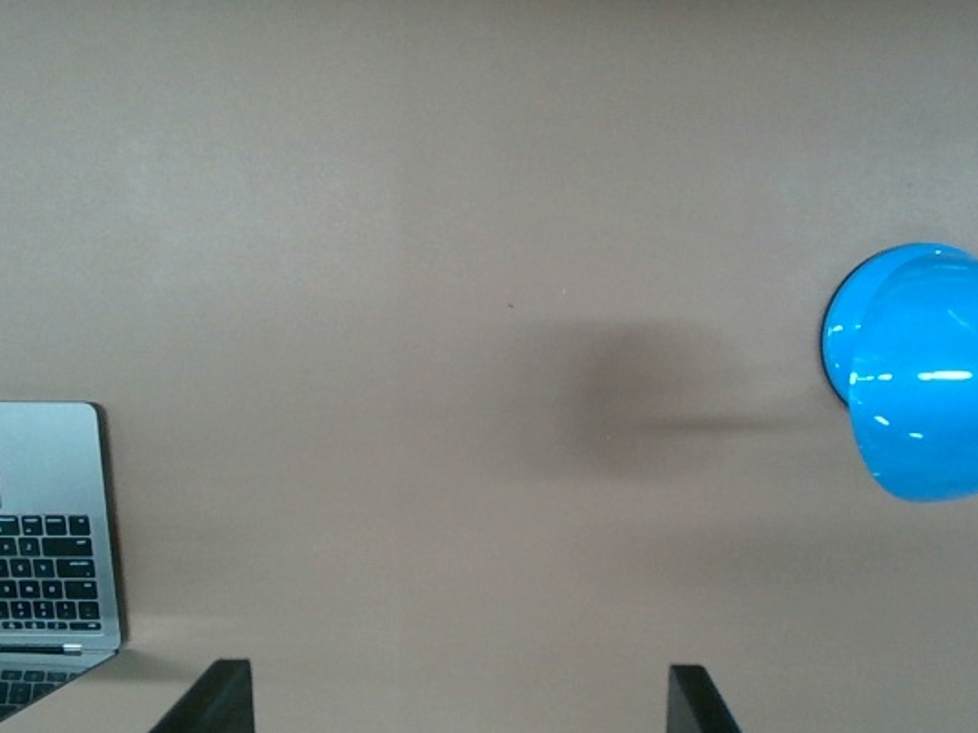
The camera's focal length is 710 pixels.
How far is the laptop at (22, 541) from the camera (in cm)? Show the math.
Real span ≈ 22.9 cm
Opposite edges: (22, 403), (22, 708)
Span in pixels = 708 - 403 = 305 px
Depth = focal length * real span / span in pixels = 710 * 22.9 / 305 = 53.3 cm
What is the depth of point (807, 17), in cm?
50.8
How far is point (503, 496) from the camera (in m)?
0.572
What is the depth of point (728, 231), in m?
0.535
